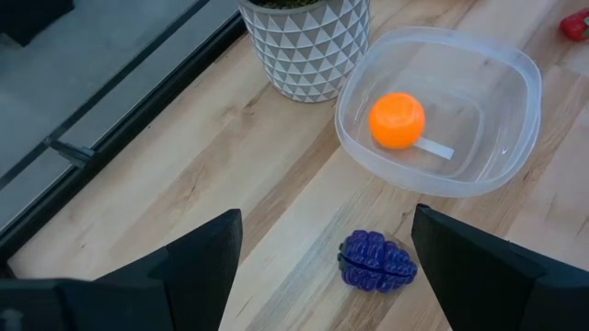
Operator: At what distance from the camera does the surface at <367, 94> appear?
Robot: approx. 351 millimetres
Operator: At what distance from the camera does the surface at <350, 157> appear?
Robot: approx. 323 millimetres
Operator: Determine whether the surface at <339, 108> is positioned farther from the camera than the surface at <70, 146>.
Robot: no
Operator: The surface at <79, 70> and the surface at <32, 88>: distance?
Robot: approx. 343 millimetres
